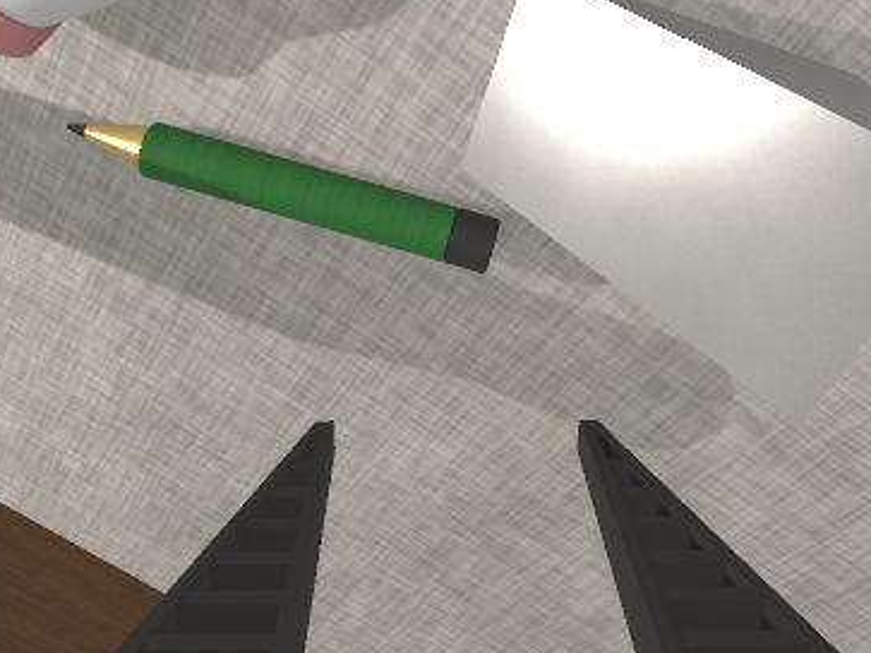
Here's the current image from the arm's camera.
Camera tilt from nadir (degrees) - 35°
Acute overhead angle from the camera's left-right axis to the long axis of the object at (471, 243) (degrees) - 13°
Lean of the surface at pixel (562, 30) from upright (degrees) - 51°
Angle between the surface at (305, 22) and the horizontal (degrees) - 0°
